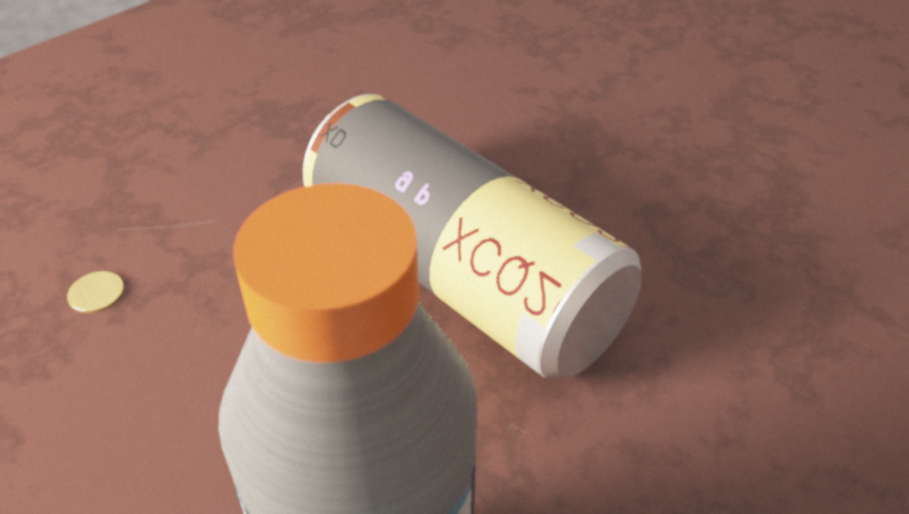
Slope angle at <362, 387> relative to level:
66°
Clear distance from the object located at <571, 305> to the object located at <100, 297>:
80 millimeters
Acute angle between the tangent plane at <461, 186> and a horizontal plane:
12°
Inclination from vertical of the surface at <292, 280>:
90°
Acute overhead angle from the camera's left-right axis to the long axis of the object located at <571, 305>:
45°
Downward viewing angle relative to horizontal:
45°
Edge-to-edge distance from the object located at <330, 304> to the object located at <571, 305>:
61 millimeters
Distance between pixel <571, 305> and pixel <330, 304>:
149 millimeters
